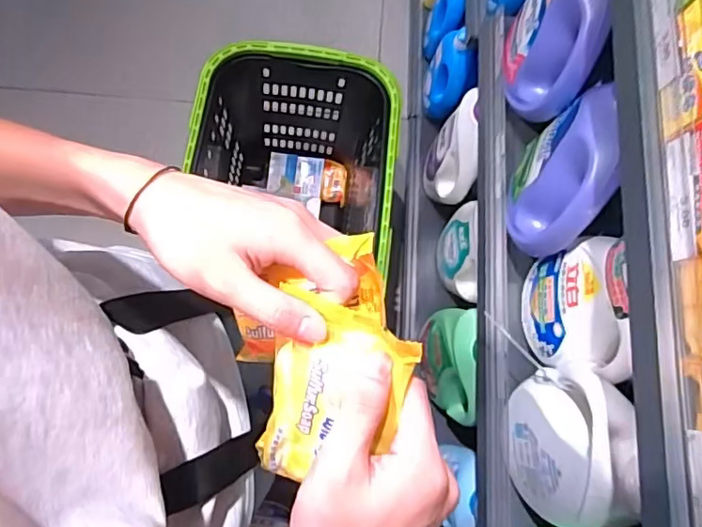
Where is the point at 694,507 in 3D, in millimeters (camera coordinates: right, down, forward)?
(248, 177, 451)

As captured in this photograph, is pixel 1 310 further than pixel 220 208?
No

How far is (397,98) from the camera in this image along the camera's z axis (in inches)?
41.14

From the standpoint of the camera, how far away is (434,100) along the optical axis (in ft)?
4.224

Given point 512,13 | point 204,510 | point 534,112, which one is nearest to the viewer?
point 204,510

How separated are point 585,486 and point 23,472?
0.592m

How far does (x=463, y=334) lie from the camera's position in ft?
3.426

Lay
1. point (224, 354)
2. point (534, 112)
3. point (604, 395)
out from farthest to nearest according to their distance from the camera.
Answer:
point (534, 112)
point (604, 395)
point (224, 354)

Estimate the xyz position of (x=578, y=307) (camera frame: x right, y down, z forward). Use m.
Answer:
(0.278, 0.053, 0.744)

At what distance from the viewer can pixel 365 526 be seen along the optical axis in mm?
261

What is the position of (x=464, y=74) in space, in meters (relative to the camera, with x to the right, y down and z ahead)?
(0.224, -0.380, 1.168)

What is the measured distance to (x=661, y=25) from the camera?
52.1 cm

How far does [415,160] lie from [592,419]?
825 mm

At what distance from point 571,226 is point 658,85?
24.4 cm

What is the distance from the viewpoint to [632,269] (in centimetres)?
63.6

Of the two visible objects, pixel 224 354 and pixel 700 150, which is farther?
pixel 224 354

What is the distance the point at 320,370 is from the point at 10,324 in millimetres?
148

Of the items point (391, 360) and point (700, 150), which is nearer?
point (391, 360)

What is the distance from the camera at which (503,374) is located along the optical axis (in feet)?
2.856

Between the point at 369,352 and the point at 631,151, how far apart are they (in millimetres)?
511

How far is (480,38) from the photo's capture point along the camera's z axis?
102.3 cm

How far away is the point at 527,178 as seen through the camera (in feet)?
2.734

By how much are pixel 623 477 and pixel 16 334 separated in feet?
1.921
